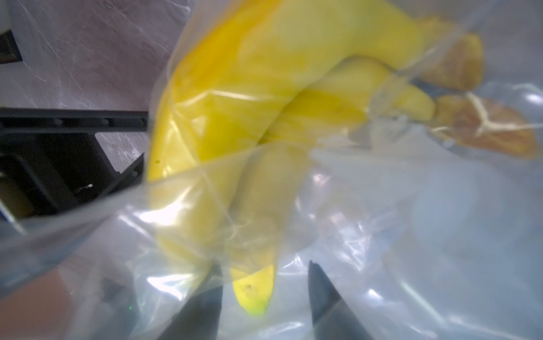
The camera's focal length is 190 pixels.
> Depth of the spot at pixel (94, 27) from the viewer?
18 centimeters.
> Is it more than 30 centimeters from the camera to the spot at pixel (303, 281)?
No.
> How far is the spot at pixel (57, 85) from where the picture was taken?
23 centimeters.
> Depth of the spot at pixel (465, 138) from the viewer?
10 centimeters.
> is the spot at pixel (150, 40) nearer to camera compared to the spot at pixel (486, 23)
No.
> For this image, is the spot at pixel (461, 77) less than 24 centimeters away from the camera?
Yes.
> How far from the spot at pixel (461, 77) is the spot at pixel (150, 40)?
21 centimeters.
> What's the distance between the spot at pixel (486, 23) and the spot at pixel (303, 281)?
20 centimeters.
